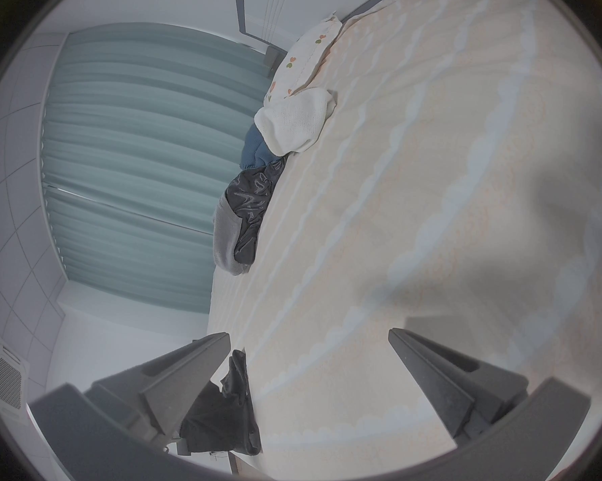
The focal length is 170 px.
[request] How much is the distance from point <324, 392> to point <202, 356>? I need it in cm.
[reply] Close to 12.0 cm.
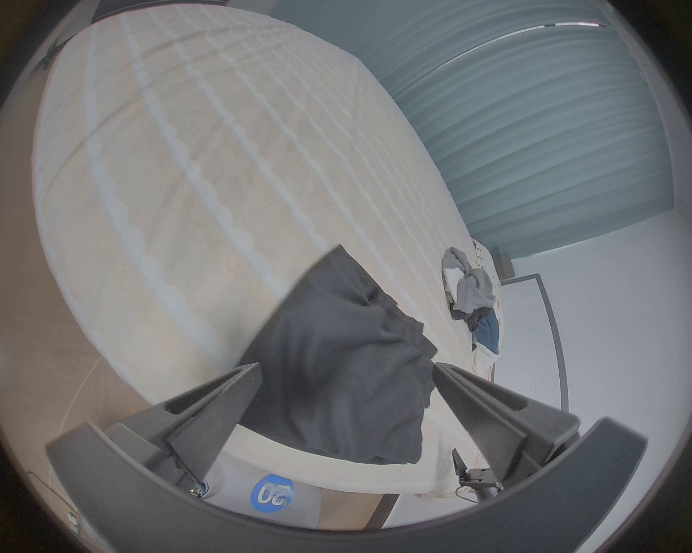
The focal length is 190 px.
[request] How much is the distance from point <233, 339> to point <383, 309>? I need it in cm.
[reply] Close to 17.5 cm.
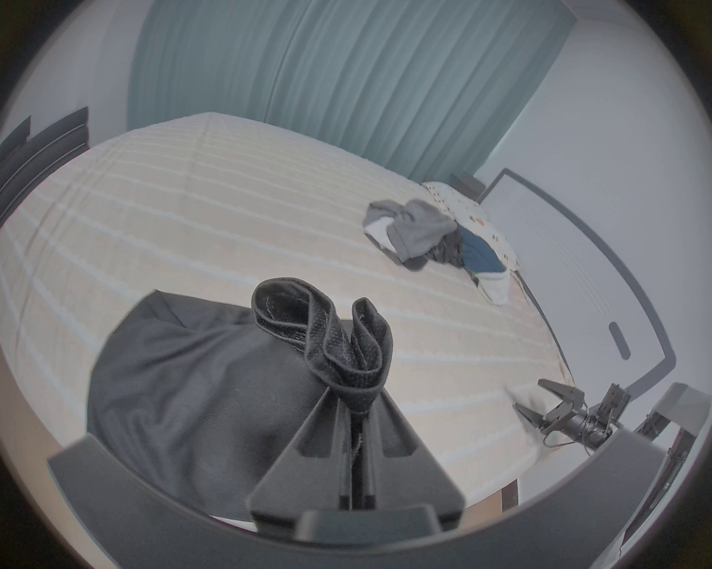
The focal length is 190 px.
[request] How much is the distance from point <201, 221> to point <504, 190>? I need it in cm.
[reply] Close to 153.9 cm.
